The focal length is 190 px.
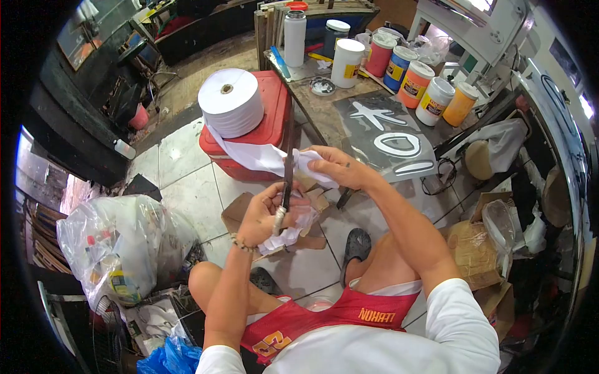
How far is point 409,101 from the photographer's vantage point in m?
0.594

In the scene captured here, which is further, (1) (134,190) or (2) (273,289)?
(1) (134,190)

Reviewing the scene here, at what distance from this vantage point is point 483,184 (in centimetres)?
77.3

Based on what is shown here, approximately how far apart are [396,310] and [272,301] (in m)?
0.330

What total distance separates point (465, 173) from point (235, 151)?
4.075 ft

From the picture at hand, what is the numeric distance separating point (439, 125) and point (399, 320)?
25.38 inches

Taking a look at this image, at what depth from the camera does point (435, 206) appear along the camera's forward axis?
840 millimetres

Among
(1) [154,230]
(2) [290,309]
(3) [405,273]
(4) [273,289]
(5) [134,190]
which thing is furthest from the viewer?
(5) [134,190]

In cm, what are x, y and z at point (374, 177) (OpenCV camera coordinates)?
(11.1, -1.7, 32.2)

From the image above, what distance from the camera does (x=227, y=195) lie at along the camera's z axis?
874 mm

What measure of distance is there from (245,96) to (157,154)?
91.8 centimetres

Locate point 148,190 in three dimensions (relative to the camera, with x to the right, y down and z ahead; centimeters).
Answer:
(-99.1, 1.5, 87.1)

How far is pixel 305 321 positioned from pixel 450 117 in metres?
0.828

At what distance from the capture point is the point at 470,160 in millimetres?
782

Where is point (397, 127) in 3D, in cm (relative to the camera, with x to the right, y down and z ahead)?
(29.1, -20.2, 57.2)

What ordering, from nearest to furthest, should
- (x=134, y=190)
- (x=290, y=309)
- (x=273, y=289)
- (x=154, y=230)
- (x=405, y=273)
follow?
1. (x=405, y=273)
2. (x=290, y=309)
3. (x=154, y=230)
4. (x=273, y=289)
5. (x=134, y=190)

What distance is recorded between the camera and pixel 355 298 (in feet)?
1.450

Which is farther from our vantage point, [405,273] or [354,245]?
[354,245]

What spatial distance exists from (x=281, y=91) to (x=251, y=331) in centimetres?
80.8

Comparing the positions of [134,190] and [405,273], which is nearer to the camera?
[405,273]

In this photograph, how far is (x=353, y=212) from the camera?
2.782ft

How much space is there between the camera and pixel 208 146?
624mm

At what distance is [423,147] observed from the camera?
0.530m
